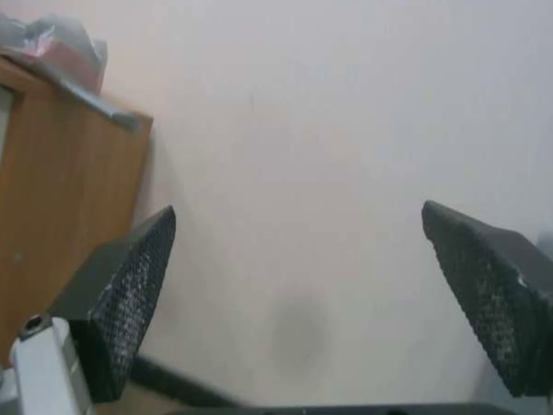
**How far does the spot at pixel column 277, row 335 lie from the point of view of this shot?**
28.1 inches

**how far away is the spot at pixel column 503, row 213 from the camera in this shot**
26.5 inches

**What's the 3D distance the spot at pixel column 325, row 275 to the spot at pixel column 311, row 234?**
3.3 inches

